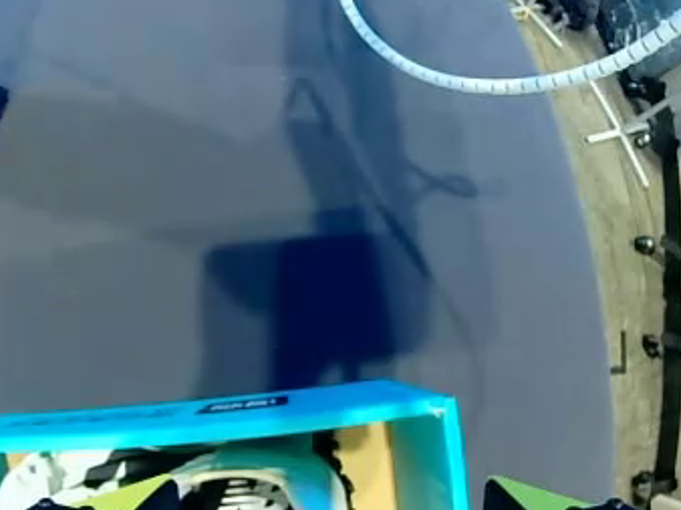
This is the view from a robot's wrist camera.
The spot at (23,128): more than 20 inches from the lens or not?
No
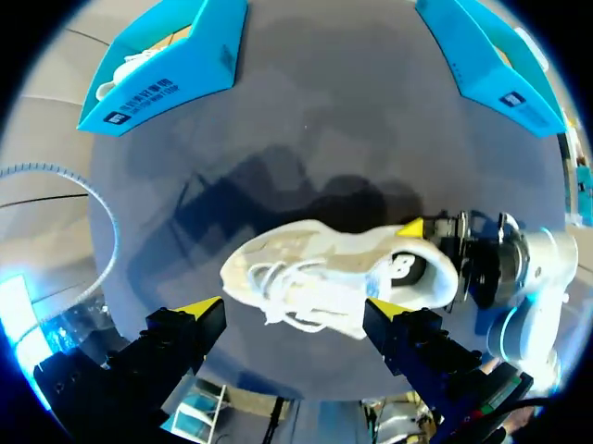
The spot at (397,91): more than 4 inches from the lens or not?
Yes
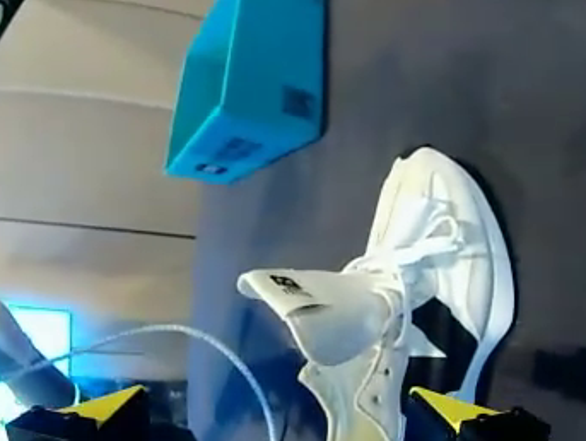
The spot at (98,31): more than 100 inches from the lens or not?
No
